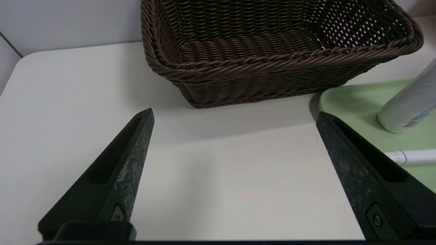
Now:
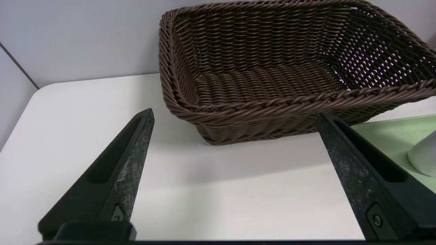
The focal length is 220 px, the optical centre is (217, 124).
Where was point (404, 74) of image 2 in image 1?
[378, 37]
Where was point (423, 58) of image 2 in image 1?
[396, 20]
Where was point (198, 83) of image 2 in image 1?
[183, 50]
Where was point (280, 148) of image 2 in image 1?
[261, 110]
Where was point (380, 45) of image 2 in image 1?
[359, 10]
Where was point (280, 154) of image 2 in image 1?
[261, 116]
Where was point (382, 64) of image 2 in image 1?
[359, 29]
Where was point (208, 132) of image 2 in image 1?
[191, 93]
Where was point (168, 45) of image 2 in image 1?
[149, 8]
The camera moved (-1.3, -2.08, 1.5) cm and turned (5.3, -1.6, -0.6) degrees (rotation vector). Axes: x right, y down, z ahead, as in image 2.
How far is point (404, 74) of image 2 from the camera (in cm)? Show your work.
Same point in image 1: (378, 37)
Lens distortion: small
Without the rotation = (378, 37) rotated by (-5.3, 1.6, 0.6) degrees = (383, 60)
Shift in x = 383 − 404 = -21 px
Pixels from centre = 383 − 217 = 166 px
Depth = (focal length × move right − pixels from centre × move ahead) ÷ shift = (220 × (-1.3) − 166 × 1.5) ÷ (-21) = (-286 − 249) ÷ (-21) = -535 ÷ (-21) = 25.5 cm
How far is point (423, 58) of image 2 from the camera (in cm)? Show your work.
Same point in image 1: (396, 20)
Lens distortion: small
Without the rotation = (396, 20) rotated by (-5.3, 1.6, 0.6) degrees = (400, 44)
Shift in x = 400 − 423 = -23 px
Pixels from centre = 400 − 217 = 183 px
Depth = (focal length × move right − pixels from centre × move ahead) ÷ shift = (220 × (-1.3) − 183 × 1.5) ÷ (-23) = (-286 − 274.5) ÷ (-23) = -560.5 ÷ (-23) = 24.4 cm
